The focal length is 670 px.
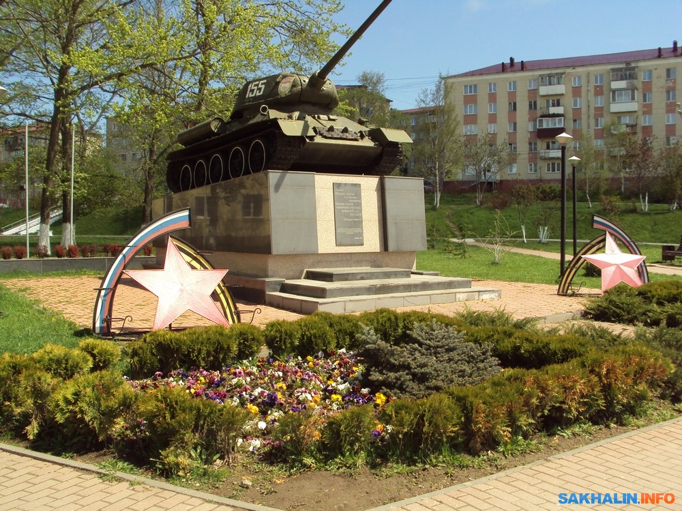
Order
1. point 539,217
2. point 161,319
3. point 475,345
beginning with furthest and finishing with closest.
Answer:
point 539,217 > point 161,319 > point 475,345

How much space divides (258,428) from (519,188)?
35075mm

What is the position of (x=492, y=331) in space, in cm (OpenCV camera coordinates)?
(154, 77, 679)

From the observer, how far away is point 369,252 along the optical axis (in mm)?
13391

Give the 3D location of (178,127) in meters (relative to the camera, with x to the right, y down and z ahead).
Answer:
(-6.88, -5.44, 28.17)

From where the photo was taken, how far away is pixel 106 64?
22.9 metres

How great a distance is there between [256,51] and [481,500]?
2264cm

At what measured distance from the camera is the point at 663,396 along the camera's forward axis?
5914 millimetres

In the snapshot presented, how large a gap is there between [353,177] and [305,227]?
1.69m

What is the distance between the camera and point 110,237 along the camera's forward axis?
39.2 meters

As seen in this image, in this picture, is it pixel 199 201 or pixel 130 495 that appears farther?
pixel 199 201

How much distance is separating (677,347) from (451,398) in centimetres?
357

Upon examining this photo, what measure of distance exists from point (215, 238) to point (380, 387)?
29.7 feet

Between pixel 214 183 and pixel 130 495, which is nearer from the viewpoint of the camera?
pixel 130 495

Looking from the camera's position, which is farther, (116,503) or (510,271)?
(510,271)

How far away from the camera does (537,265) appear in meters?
21.0

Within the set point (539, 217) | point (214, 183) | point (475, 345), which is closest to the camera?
point (475, 345)

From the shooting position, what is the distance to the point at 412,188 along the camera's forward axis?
14.0 meters

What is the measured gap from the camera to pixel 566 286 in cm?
1281

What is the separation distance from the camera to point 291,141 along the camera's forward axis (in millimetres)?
12758

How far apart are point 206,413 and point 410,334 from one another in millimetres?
2759

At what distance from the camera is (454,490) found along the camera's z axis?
12.4 feet

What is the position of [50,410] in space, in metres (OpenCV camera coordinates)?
(-2.04, 1.09, 4.68)
